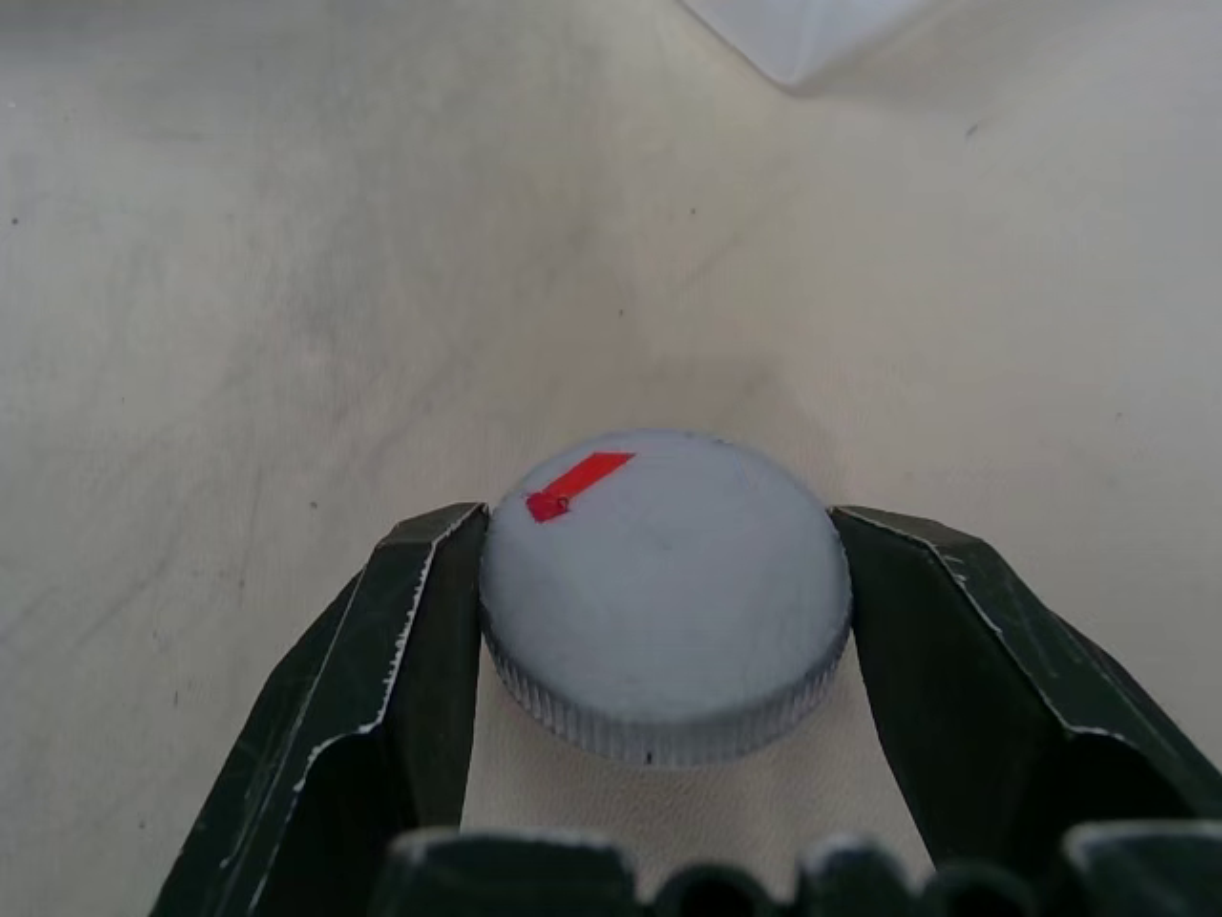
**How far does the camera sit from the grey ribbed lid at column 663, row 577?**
8.6 cm

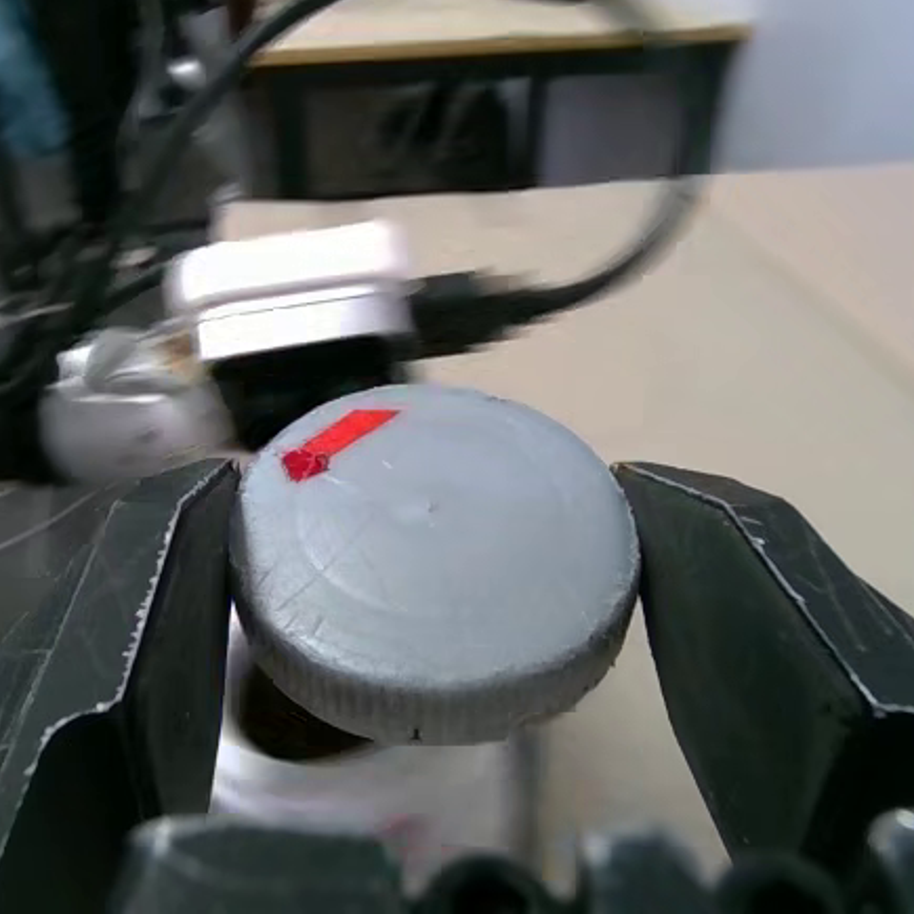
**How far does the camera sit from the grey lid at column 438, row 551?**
8.9 cm

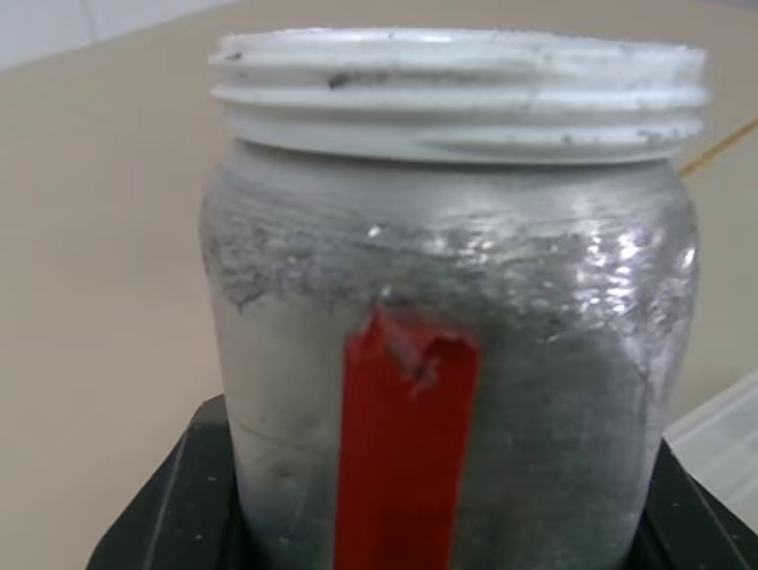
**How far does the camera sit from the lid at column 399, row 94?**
5.4 cm

